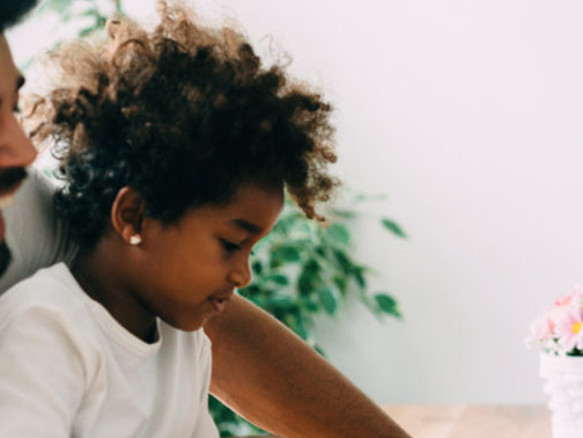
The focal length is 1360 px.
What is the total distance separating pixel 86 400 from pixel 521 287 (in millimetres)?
2802

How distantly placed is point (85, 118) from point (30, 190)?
148mm

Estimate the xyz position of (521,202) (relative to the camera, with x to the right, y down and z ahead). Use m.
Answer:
(0.68, -0.05, 3.98)

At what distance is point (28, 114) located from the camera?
1.51 metres

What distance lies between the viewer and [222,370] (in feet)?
6.09

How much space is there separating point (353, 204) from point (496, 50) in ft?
2.07

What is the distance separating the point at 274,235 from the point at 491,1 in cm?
94

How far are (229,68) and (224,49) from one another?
30 millimetres

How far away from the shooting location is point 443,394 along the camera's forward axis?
411cm

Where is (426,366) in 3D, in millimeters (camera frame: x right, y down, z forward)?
(410, 449, 4119)

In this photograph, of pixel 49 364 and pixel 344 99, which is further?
pixel 344 99

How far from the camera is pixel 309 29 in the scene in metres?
4.13

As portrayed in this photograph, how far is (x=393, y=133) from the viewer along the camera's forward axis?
4.08 m

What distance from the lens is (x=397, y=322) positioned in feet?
13.5

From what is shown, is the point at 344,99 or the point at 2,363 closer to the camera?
the point at 2,363

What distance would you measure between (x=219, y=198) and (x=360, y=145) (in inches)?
107

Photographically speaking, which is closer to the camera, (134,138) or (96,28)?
(134,138)

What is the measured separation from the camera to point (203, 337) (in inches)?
60.9

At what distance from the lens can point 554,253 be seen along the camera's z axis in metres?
3.96

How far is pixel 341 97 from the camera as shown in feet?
13.5

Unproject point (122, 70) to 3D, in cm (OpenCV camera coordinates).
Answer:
(-17, -15, 142)
